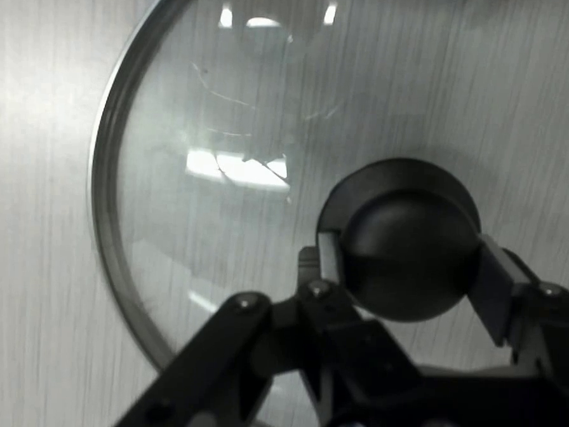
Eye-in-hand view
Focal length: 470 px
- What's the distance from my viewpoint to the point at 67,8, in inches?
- Approximately 7.6 inches.
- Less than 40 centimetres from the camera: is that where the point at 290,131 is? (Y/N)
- Y
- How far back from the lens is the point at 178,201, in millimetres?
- Somewhere near 210 millimetres.
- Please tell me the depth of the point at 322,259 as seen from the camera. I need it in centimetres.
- The camera is 14.5 centimetres from the point at 322,259.
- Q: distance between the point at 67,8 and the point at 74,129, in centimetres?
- Somewhere around 4.8 centimetres.
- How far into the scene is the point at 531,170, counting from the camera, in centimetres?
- About 19.5 centimetres.
